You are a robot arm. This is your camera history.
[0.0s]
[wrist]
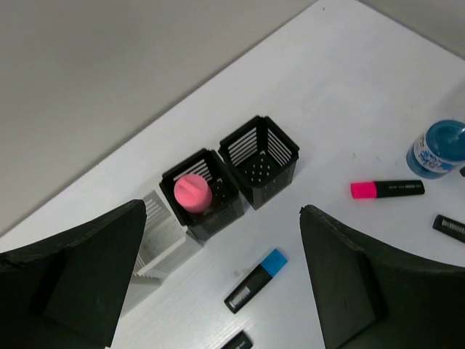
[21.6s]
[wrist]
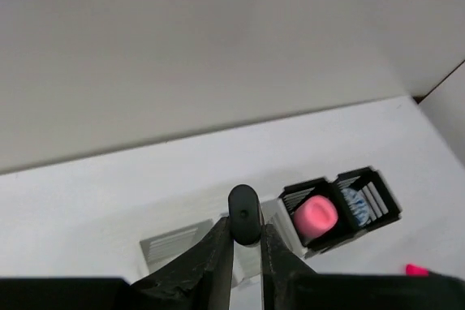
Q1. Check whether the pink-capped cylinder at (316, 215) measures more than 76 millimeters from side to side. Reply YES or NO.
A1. NO

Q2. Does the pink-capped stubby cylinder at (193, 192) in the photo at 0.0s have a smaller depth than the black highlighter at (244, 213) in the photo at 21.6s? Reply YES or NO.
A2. NO

